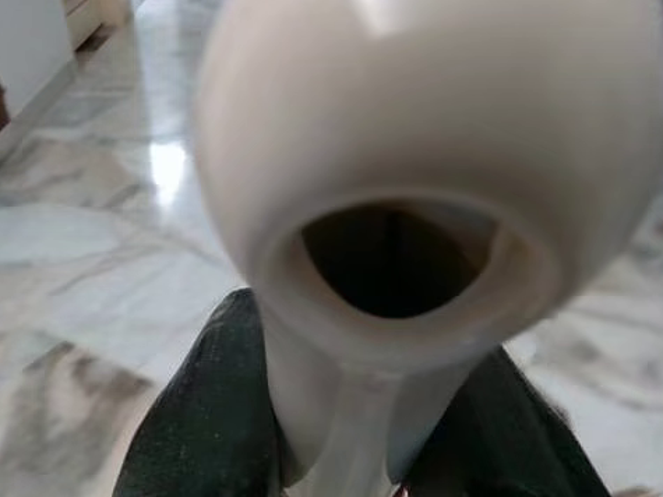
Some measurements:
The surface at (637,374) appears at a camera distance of 1092 millimeters.
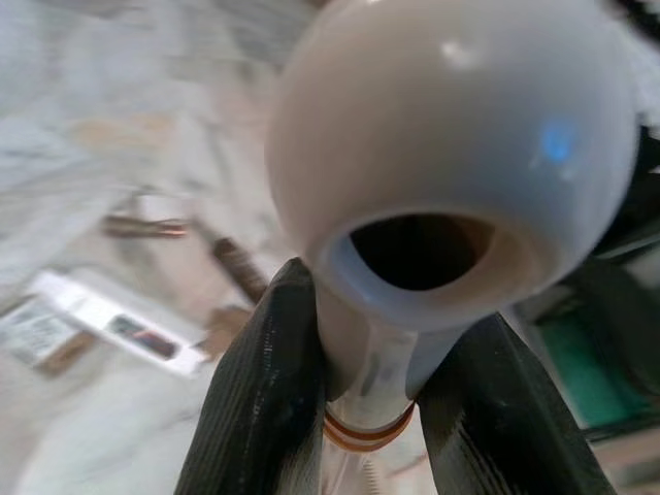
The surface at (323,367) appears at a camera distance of 66 millimeters.
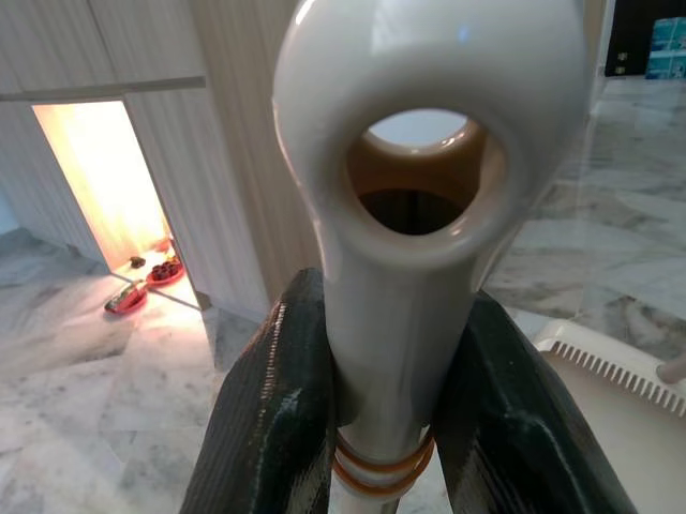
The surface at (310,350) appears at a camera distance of 66 millimeters.
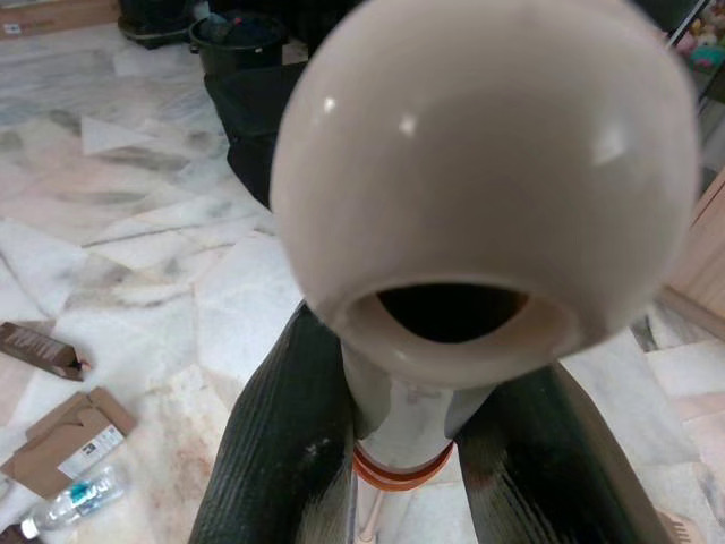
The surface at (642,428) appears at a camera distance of 847 millimeters.
